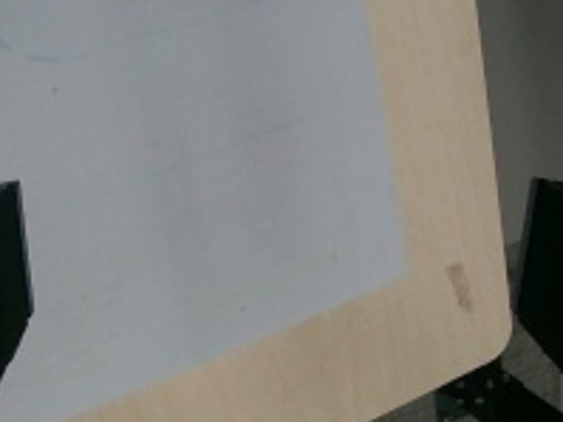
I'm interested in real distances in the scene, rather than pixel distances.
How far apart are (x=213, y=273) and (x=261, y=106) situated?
10.1 cm

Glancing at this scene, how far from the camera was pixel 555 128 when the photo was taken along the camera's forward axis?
4.613ft

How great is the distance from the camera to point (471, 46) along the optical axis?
1.372 ft

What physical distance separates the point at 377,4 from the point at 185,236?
0.18m

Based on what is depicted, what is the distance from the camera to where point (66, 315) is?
1.081 ft

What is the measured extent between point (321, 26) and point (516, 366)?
137.8 cm

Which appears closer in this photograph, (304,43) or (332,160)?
(304,43)

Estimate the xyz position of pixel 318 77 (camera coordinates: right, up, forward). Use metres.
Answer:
(0.020, 0.077, 0.354)

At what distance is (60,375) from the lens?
1.108ft

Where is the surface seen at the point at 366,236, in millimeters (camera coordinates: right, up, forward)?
(52, -15, 400)

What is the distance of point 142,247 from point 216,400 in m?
0.13

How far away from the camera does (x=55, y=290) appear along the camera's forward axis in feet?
1.06

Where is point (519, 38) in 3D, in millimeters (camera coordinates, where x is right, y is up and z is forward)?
(480, 354, 1301)

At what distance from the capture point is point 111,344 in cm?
34.6

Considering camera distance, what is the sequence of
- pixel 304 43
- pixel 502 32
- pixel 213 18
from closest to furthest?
pixel 213 18
pixel 304 43
pixel 502 32

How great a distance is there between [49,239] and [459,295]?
0.30 meters

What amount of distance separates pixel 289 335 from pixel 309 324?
0.61 inches

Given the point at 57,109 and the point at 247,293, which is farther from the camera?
the point at 247,293

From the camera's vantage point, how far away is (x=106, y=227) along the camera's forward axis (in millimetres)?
325

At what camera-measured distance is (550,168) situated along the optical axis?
143.1 centimetres

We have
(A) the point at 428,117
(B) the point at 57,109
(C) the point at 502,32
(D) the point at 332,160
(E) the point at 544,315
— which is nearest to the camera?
(E) the point at 544,315

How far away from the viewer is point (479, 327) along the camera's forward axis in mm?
489
